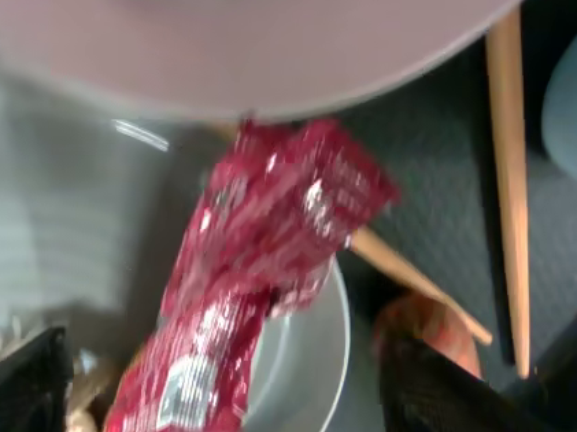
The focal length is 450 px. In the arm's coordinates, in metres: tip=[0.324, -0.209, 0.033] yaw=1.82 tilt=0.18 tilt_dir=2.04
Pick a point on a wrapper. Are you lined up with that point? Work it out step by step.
Wrapper: at (261, 273)
Going straight down, the gripper lands at: (222, 349)
Offset right in the image ≈ 0.007 m
Offset up in the image ≈ 0.020 m
Image right, in the arm's axes = (cos(yaw), sin(yaw)) = (cos(1.82), sin(1.82)) = (-0.247, 0.969)
Image up, in the arm's axes = (-sin(yaw), cos(yaw)) = (-0.969, -0.247)
Move = offset right × image right + offset up × image up = 0.007 × (-0.247, 0.969) + 0.020 × (-0.969, -0.247) = (-0.021, 0.002) m
Goal = tip + move = (0.324, -0.209) + (-0.021, 0.002) = (0.303, -0.207) m
Length of the move = √((-0.021)² + 0.002²) = 0.021 m
Lined up (within 0.02 m)? 0.021 ≥ 0.02, so no
